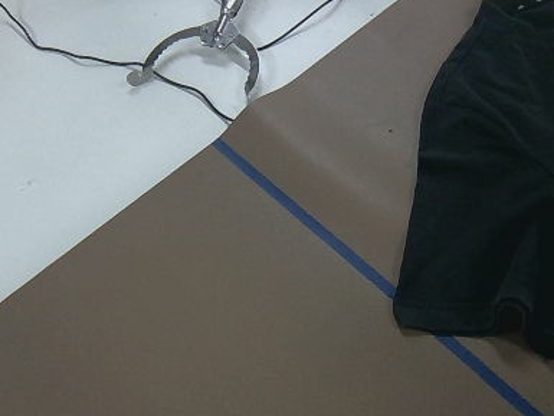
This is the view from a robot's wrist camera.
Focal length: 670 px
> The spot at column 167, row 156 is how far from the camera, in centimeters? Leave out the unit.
78.4
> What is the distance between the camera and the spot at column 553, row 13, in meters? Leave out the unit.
0.675
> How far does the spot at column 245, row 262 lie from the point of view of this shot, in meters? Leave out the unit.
0.571
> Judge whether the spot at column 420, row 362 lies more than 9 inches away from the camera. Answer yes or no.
yes
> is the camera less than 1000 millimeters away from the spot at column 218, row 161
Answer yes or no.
yes
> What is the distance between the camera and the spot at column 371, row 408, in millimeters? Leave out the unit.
487
